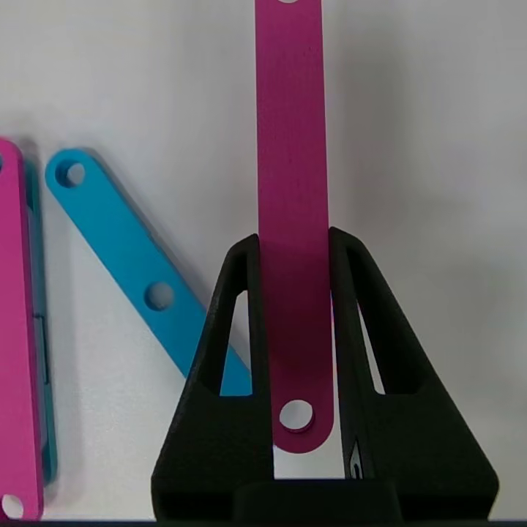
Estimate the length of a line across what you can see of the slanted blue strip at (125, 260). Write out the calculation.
True size ≈ 1.8 cm
Endpoints: (110, 272), (153, 241)
Size in pixels = sqrt((153 - 110)^2 + (272 - 241)^2) = 53 px
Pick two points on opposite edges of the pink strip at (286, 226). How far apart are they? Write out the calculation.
True size ≈ 1.8 cm
Endpoints: (259, 227), (328, 225)
Size in pixels = sqrt((328 - 259)^2 + (227 - 225)^2) = 69 px
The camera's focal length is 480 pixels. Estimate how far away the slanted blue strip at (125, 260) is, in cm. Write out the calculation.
Depth = focal length * true size / size in pixels = 480 * 1.8 / 53 = 16.3 cm
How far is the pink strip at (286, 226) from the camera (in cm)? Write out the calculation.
Depth = focal length * true size / size in pixels = 480 * 1.8 / 69 = 12.5 cm
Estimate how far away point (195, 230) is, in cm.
16.1
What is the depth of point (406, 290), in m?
0.155
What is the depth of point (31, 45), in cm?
16.7
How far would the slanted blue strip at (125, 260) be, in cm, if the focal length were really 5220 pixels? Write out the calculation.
Depth = focal length * true size / size in pixels = 5220 * 1.8 / 53 = 177.3 cm
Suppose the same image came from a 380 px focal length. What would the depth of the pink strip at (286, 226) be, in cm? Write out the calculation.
Depth = focal length * true size / size in pixels = 380 * 1.8 / 69 = 9.9 cm
